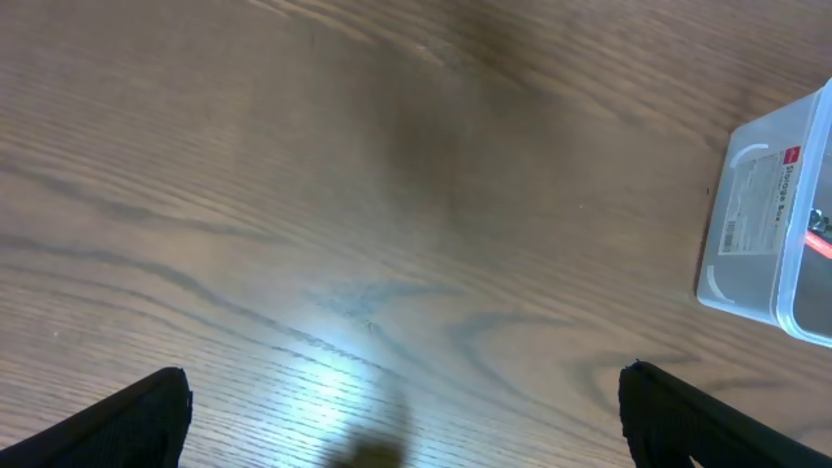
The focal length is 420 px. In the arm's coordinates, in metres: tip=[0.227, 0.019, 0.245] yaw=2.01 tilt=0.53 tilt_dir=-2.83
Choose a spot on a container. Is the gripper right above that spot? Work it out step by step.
Container: pixel (767, 271)
Where the gripper would land: (394, 295)
Gap right in the image ≈ 0.249 m
Gap up in the image ≈ 0.025 m
Image right, in the arm's axes = (cos(yaw), sin(yaw)) = (cos(2.01), sin(2.01)) = (-0.425, 0.905)
Image up, in the arm's axes = (-sin(yaw), cos(yaw)) = (-0.905, -0.425)
Move = gap right * image right + gap up * image up = 0.249 * (-0.425, 0.905) + 0.025 * (-0.905, -0.425) = (-0.128, 0.215) m
Target = tip + move = (0.227, 0.019) + (-0.128, 0.215) = (0.099, 0.234) m
Distance to move = sqrt((-0.128)^2 + 0.215^2) = 0.250 m
Lined up (within 0.02 m)? 0.250 >= 0.02, so no
